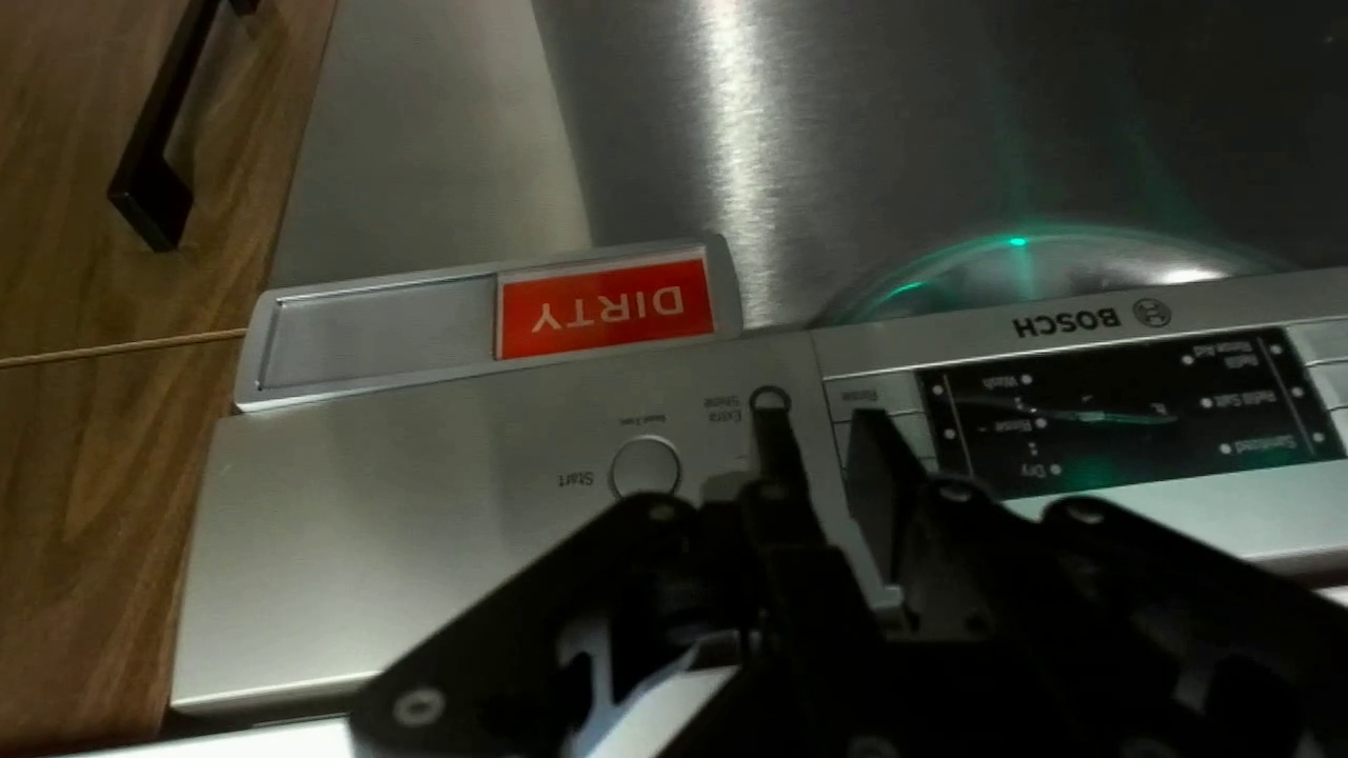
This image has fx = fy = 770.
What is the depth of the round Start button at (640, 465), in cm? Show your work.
Physical size ~ 2.2 cm
Endpoints: (608, 469), (681, 462)
Apparent size = sqrt((681 - 608)**2 + (469 - 462)**2) = 73 px
Depth = focal length * physical size / apparent size = 770 * 2.2 / 73 = 23.2 cm
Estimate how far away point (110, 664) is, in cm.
24.2
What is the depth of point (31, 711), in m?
0.235
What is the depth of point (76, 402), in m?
0.301
